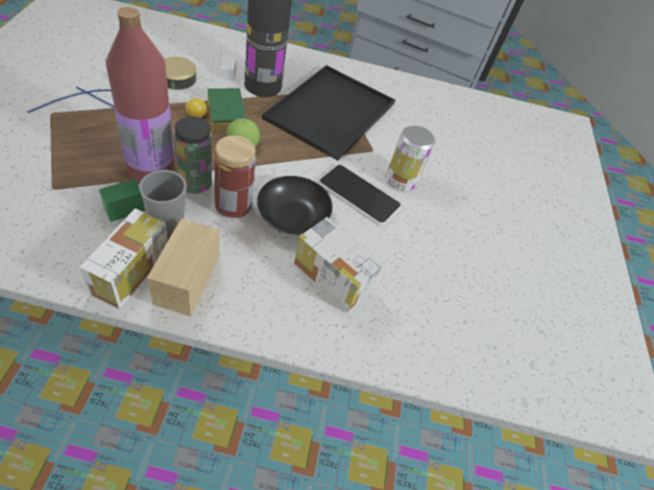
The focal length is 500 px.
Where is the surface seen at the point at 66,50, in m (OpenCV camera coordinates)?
(-0.594, -0.445, 1.099)

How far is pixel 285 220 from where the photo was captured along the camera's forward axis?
0.90m

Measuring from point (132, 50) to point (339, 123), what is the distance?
1.650 feet

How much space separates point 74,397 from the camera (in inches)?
57.56

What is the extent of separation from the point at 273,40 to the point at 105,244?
21.69 inches

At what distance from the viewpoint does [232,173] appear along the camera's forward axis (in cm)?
79.2

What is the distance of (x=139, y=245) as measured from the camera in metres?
0.73

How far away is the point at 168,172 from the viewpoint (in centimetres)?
78.1

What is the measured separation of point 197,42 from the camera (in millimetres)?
1201

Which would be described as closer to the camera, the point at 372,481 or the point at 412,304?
the point at 412,304

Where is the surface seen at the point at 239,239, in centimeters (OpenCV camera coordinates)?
(-15.3, -1.0, 86.4)

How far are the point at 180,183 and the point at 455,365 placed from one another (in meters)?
0.52

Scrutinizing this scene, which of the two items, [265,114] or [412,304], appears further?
[265,114]

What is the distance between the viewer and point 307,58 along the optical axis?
1.24 metres

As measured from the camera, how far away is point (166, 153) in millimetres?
864

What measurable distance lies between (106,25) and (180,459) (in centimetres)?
118.2

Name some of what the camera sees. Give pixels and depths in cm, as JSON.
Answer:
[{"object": "can", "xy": [409, 157], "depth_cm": 92.9}, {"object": "bottle", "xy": [140, 98], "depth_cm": 74.7}, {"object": "box", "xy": [125, 258], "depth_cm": 71.4}, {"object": "sponge", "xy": [225, 107], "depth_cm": 102.3}]

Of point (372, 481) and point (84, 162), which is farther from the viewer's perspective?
point (372, 481)
